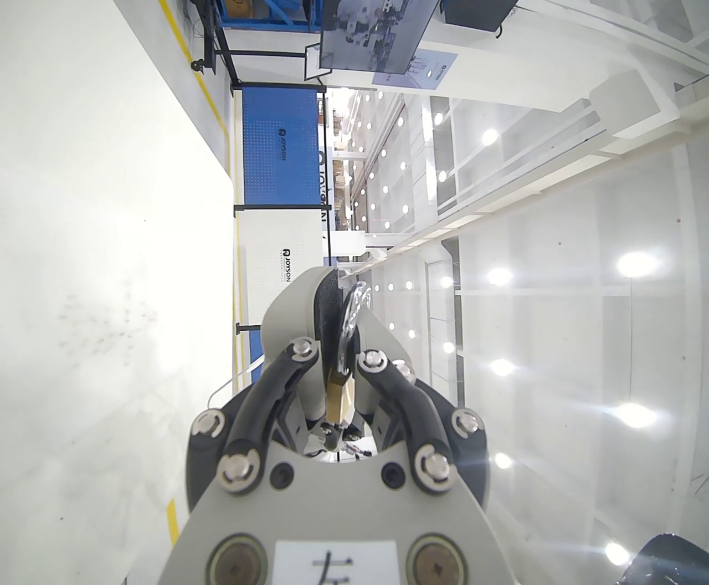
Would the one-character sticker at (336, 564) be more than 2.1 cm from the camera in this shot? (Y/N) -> Y
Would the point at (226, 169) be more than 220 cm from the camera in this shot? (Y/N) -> Y
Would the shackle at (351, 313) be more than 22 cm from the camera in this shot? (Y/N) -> N
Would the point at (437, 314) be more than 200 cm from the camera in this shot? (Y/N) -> Y
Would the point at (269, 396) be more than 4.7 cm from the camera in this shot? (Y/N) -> Y
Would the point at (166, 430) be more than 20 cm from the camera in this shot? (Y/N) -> Y
